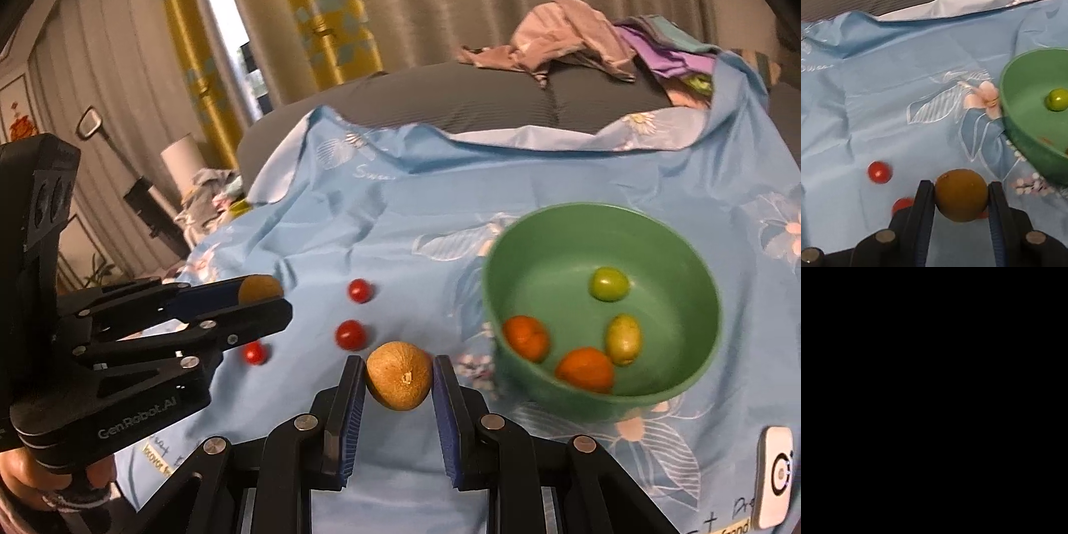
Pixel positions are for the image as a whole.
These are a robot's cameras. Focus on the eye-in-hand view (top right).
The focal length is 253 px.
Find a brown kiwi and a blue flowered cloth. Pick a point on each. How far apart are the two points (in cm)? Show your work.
Brown kiwi: pixel (961, 194), depth ≈ 10.8 cm
Blue flowered cloth: pixel (864, 112), depth ≈ 36.5 cm
Offset across the image ≈ 15.9 cm
Depth offset = 36.5 - 10.8 = 25.7 cm
Total distance = √(offset across the image² + depth offset²) = √(15.9² + 25.7²) = 30.2 cm
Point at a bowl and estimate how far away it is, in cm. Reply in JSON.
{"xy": [1025, 87], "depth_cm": 35.8}
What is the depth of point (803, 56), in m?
0.461
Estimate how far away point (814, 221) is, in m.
0.251
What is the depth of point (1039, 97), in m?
0.373
